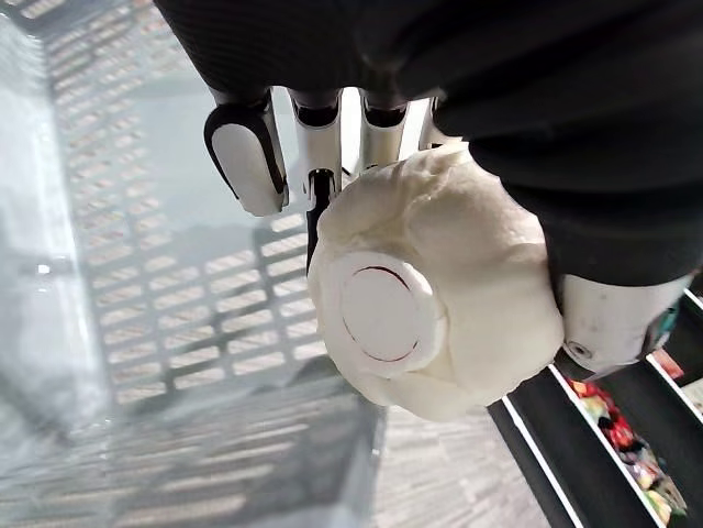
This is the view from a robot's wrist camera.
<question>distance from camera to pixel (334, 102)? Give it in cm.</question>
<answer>11.0cm</answer>
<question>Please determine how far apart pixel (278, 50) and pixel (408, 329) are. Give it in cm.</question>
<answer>7.4cm</answer>
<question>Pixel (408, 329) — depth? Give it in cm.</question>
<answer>9.6cm</answer>
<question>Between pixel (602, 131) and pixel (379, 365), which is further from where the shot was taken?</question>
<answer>pixel (379, 365)</answer>
